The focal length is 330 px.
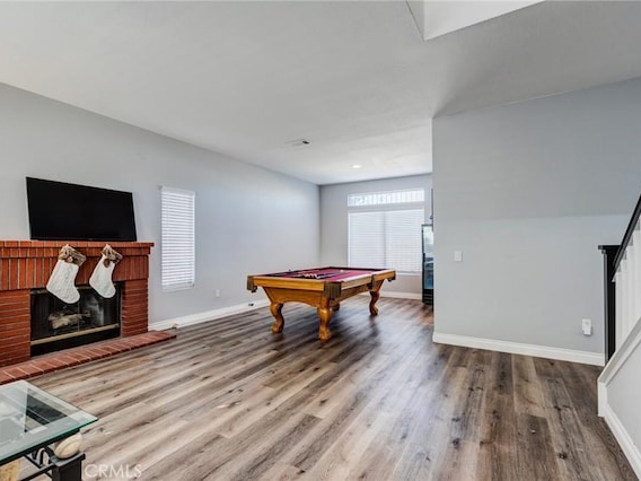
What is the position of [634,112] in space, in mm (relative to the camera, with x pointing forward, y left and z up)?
(3153, -2922, 1192)

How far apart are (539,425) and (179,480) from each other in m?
2.16

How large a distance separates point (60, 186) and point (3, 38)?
1.47 m

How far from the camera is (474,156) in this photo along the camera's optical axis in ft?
12.5

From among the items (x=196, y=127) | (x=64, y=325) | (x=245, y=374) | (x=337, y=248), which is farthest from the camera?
(x=337, y=248)

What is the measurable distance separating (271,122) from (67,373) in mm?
3395

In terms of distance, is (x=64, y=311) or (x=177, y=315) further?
(x=177, y=315)

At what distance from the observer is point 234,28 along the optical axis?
236cm

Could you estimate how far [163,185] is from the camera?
4.57m

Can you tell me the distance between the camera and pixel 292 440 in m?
1.95

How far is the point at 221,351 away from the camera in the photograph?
3574mm

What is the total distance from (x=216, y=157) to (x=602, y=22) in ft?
15.8

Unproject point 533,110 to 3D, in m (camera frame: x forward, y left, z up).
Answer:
(3.52, -2.23, 1.37)

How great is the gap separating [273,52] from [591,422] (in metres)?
3.46

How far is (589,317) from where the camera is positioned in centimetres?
330

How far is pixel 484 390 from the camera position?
2.68 meters

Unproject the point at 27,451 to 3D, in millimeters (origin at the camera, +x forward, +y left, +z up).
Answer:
(1147, 1047, -752)

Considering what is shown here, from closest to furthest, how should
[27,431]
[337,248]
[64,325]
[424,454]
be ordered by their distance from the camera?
[27,431], [424,454], [64,325], [337,248]

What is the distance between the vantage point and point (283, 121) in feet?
13.5

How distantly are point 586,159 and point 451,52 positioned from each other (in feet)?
6.03

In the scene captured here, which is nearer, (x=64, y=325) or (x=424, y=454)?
(x=424, y=454)

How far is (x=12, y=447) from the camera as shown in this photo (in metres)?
1.17

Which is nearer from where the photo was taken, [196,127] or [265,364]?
[265,364]
